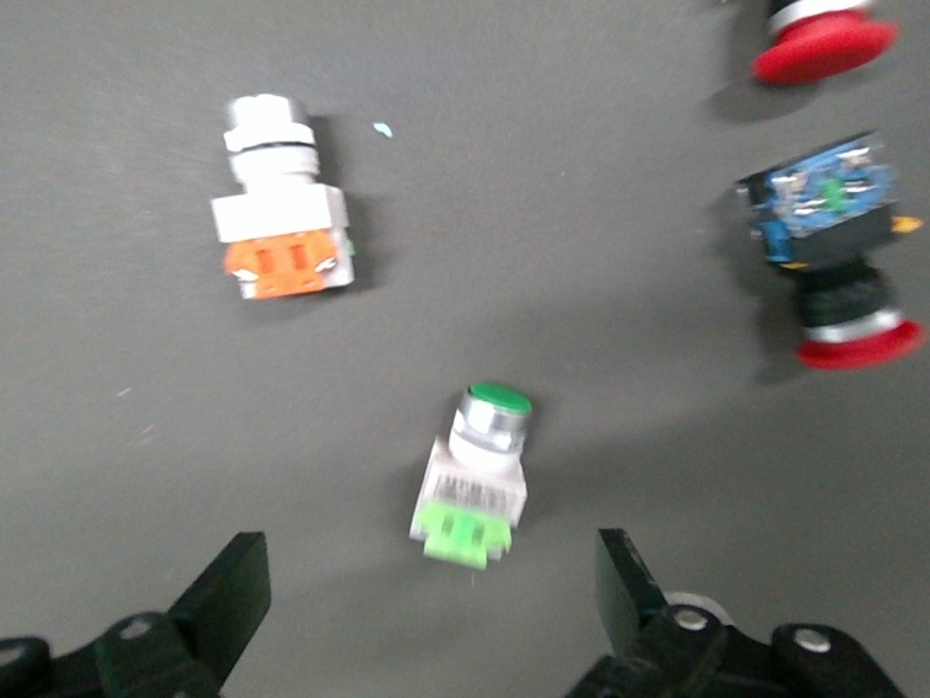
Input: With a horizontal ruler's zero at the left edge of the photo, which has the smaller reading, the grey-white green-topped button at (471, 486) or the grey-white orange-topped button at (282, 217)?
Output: The grey-white orange-topped button
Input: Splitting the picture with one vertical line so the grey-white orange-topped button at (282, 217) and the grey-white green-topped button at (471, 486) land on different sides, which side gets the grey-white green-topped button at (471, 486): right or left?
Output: Right
